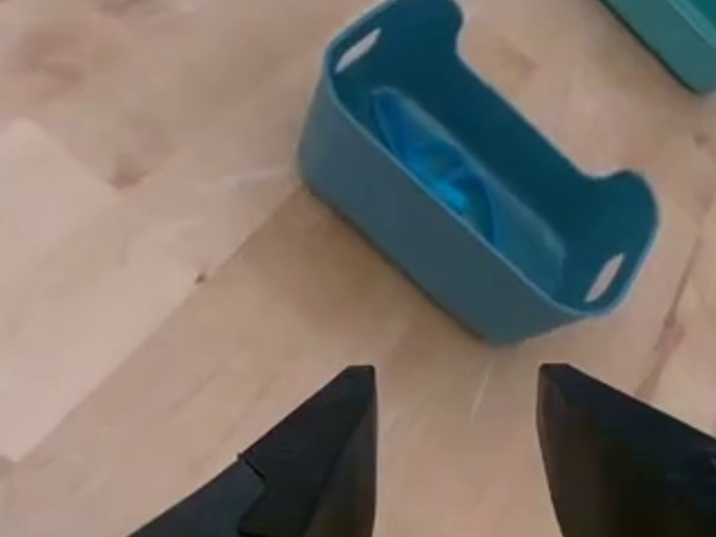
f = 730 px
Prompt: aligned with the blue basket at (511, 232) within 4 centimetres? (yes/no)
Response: no

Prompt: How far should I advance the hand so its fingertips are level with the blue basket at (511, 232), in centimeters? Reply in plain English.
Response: Still 25.1 centimetres.

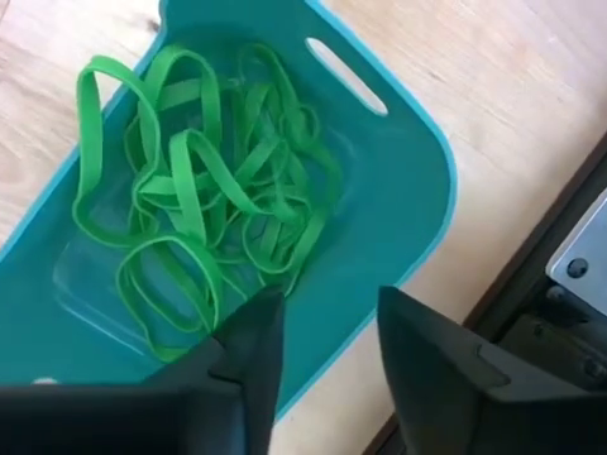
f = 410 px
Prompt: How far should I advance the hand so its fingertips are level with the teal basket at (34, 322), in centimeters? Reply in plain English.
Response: Still 3.5 centimetres.

